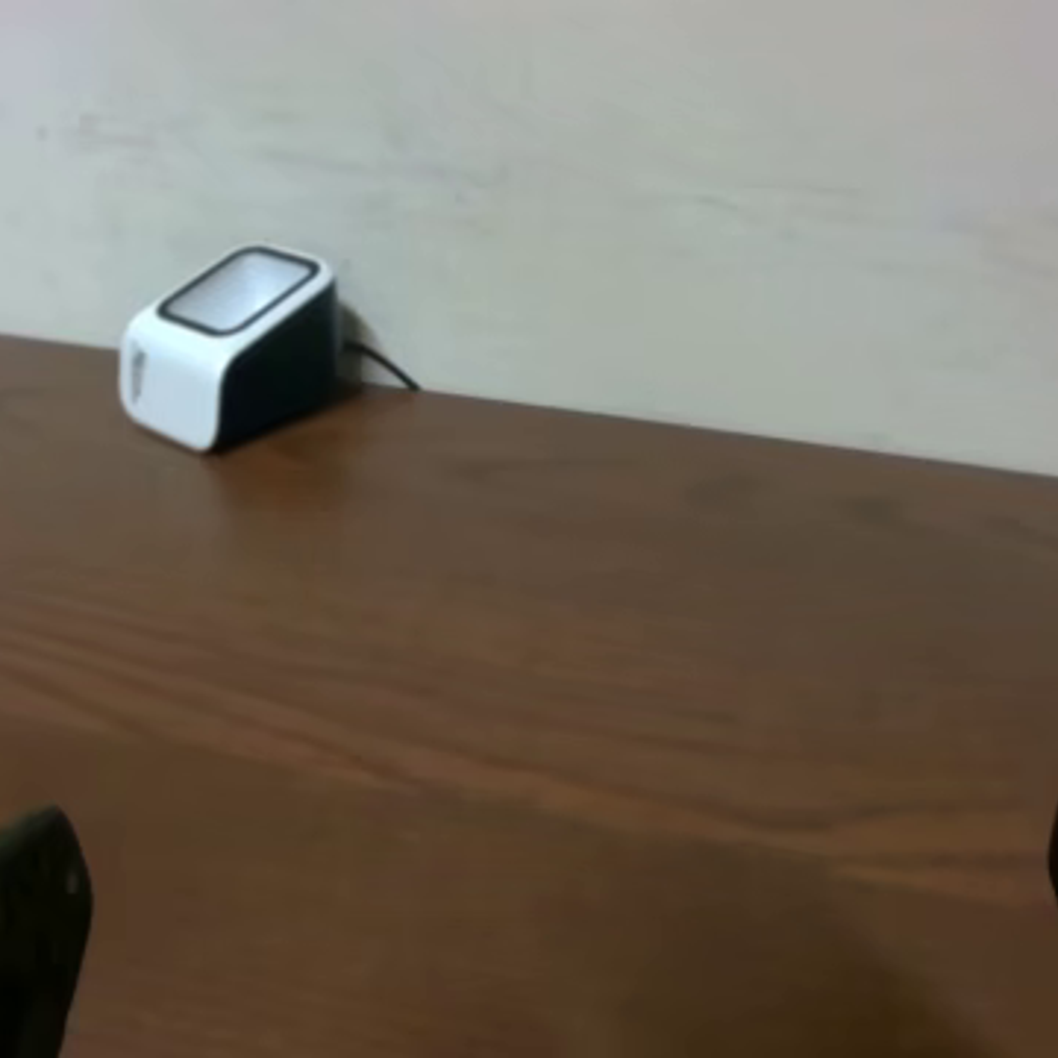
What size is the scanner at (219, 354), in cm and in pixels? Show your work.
Physical size ≈ 13.4 cm
Opposite edges: (122, 398), (340, 301)
Size in the image = √((340 − 122)² + (398 − 301)²) = 239 px
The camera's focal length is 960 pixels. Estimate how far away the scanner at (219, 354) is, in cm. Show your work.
Depth = focal length × physical size / size in the image = 960 × 13.4 / 239 = 53.8 cm
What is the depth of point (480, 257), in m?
0.574
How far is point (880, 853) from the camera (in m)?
0.314
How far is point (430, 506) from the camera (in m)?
0.494
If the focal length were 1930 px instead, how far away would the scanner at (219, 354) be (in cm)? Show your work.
Depth = focal length × physical size / size in the image = 1930 × 13.4 / 239 = 108.2 cm
